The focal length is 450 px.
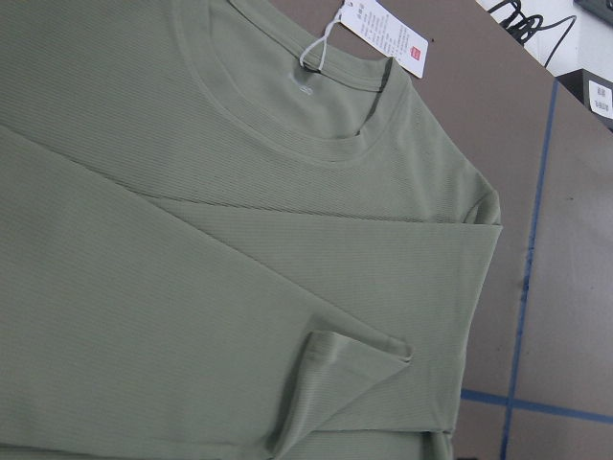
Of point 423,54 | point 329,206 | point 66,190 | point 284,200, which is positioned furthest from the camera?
point 423,54

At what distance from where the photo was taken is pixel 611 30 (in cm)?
85.8

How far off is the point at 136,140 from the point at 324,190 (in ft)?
0.473

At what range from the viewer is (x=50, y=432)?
240 mm

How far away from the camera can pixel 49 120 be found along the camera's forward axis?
9.82 inches

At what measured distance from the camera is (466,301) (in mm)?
424

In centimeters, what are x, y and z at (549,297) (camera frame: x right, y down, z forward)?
(29.0, 7.8, 53.3)

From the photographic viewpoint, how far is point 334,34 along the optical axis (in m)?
0.367

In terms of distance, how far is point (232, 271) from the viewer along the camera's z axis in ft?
1.001

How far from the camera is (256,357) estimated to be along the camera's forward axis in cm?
31.2

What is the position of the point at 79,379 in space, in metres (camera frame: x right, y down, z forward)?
(-0.128, 0.083, 0.250)

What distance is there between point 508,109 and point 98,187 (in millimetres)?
439

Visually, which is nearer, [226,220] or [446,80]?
[226,220]

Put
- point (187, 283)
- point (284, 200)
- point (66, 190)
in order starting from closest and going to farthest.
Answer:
point (66, 190)
point (187, 283)
point (284, 200)

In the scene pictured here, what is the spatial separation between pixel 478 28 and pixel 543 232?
0.247m

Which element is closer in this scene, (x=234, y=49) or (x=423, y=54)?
(x=234, y=49)

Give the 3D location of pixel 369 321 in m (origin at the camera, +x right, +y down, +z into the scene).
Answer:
(0.052, 0.074, 0.371)

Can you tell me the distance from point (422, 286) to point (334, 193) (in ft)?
0.405

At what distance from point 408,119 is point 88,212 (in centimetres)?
28.0

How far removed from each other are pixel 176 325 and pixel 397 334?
194 millimetres

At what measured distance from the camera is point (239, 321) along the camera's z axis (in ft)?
1.006

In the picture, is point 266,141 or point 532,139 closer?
point 266,141

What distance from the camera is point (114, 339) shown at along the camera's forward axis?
10.31 inches
